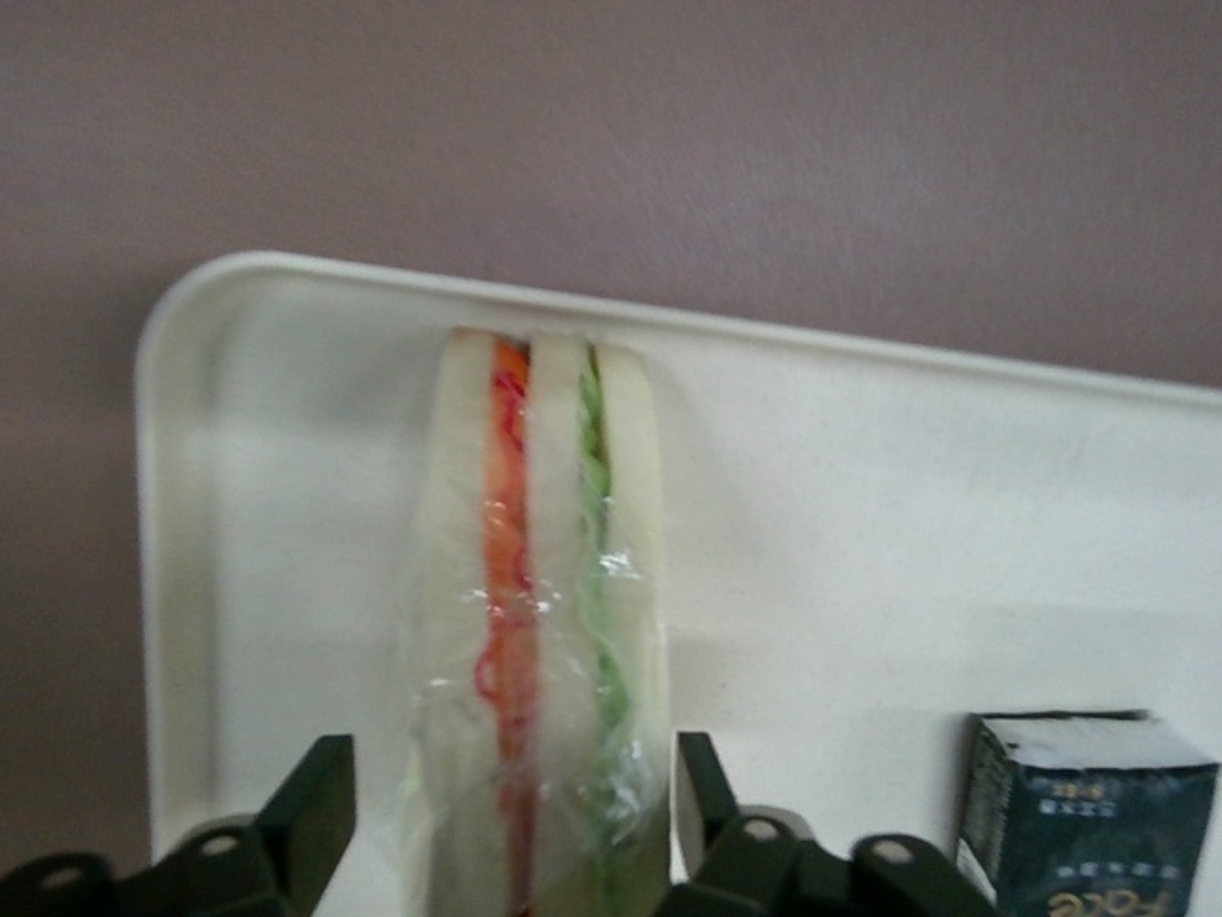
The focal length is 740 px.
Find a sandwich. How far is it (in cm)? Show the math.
Pixel: (545, 631)
Edges: (415, 622), (663, 628)
Apparent size = sqrt((663 - 415)^2 + (628 - 622)^2) = 248 px
Actual size: about 4.8 cm
Distance from the camera = focal length * actual size / apparent size = 740 * 4.8 / 248 = 14.3 cm
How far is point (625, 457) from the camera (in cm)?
15.9
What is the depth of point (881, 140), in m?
0.176
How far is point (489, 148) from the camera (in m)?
0.177
